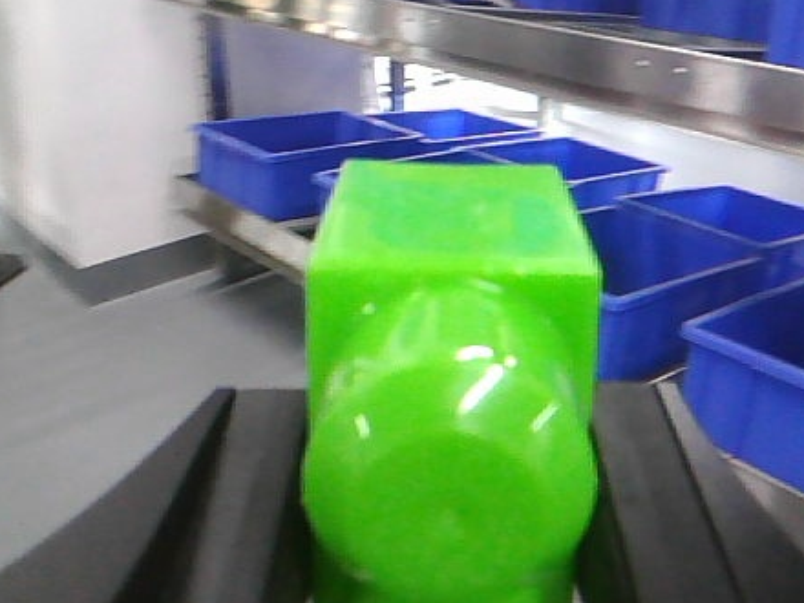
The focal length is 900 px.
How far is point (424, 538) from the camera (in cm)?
8.7
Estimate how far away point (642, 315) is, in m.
1.479
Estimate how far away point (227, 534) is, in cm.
8.9
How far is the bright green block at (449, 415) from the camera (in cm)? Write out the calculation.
True size ~ 2.8 cm
Endpoints: (310, 413), (588, 418)
Apparent size = sqrt((588 - 310)**2 + (418 - 413)**2) = 278 px
Distance = focal length * true size / apparent size = 900 * 2.8 / 278 = 9.1 cm
